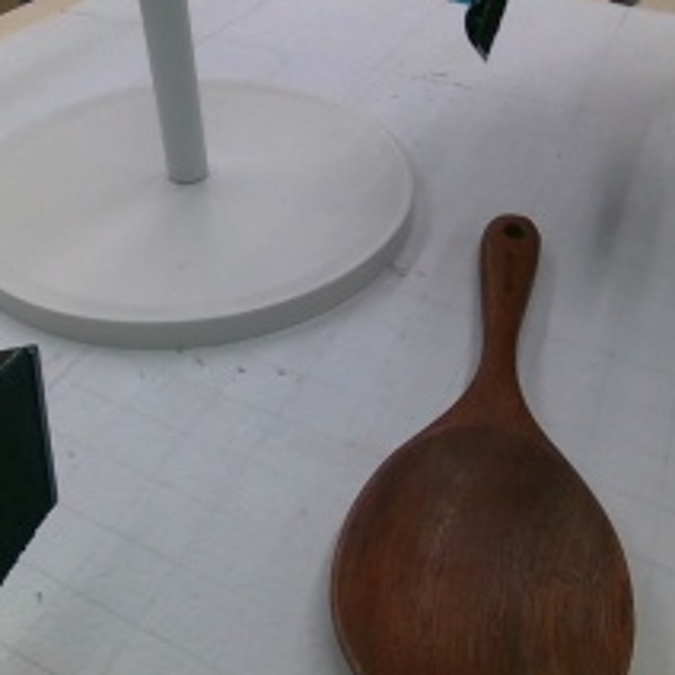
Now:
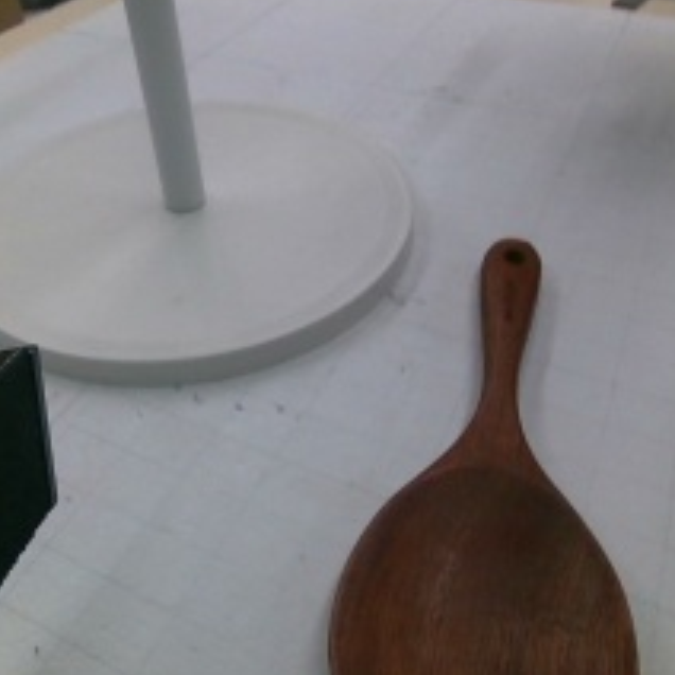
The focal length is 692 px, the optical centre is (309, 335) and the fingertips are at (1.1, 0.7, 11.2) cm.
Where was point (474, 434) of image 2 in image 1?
[474, 397]
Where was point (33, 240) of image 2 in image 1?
[36, 207]
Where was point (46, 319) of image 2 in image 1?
[49, 282]
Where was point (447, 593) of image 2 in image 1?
[446, 545]
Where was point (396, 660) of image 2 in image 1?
[396, 607]
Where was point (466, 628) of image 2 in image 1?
[465, 578]
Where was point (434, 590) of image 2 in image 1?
[434, 542]
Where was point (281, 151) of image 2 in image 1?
[284, 128]
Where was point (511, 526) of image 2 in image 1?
[509, 483]
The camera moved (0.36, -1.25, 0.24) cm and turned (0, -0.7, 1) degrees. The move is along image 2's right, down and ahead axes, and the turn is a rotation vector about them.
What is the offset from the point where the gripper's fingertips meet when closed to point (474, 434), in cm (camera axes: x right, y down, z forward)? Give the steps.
Same point in image 1: (474, 397)
Lens distortion: small
Without the rotation = (474, 397) rotated by (0, 0.7, -1) degrees = (484, 394)
Disparity in y = 394 − 434 = -40 px
Pixels from centre = 394 − 335 = 59 px
Depth = (focal length × move down − pixels from centre × move ahead) ÷ disparity = (692 × (-1.25) − 59 × 0.24) ÷ (-40) = (-865 − 14.16) ÷ (-40) = -879.16 ÷ (-40) = 22.0 cm
Right of the camera = (x − centre x) × depth ÷ focal length = (474 − 309) × 22.0 ÷ 692 = 5.2 cm
Down from the camera = (y − centre y) × depth ÷ focal length = (434 − 335) × 22.0 ÷ 692 = 3.1 cm
From the fingertips = (right, down, depth) − fingertips = (5.2, 3.1, 22.0) − (1.1, 0.7, 11.2) = (4.1, 2.4, 10.8) cm
Is that point where the fingertips would close? no
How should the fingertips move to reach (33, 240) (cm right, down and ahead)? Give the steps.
Same point in image 1: (36, 207)
Lens distortion: small
Without the rotation = (36, 207) rotated by (0, 0.7, -1) degrees = (44, 212)
Disparity in y = 212 − 240 = -28 px
Pixels from centre = 212 − 335 = -123 px
Depth = (focal length × move down − pixels from centre × move ahead) ÷ disparity = (692 × (-1.25) − (-123) × 0.24) ÷ (-28) = (-865 − (-29.52)) ÷ (-28) = -835.48 ÷ (-28) = 29.8 cm
Right of the camera = (x − centre x) × depth ÷ focal length = (33 − 309) × 29.8 ÷ 692 = -11.9 cm
Down from the camera = (y − centre y) × depth ÷ focal length = (240 − 335) × 29.8 ÷ 692 = -4.1 cm
From the fingertips = (right, down, depth) − fingertips = (-11.9, -4.1, 29.8) − (1.1, 0.7, 11.2) = (-13.0, -4.8, 18.6) cm
Is that point where the fingertips would close? no
